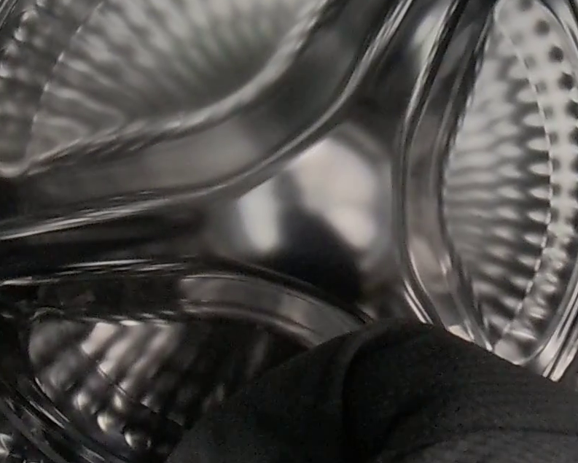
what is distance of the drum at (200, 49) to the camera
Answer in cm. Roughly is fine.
Roughly 21 centimeters from the viewpoint.
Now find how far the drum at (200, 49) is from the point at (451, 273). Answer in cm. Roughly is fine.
Somewhere around 20 centimeters.
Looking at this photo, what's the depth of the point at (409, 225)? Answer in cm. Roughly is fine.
Estimated at 21 centimeters.
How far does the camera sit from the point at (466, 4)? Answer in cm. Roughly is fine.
21 centimeters.
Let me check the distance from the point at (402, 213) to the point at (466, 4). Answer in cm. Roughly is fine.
Straight line: 14 centimeters.
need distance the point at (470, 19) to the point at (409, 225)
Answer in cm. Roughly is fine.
About 14 centimeters.
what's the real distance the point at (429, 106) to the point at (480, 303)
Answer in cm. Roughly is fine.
About 13 centimeters apart.
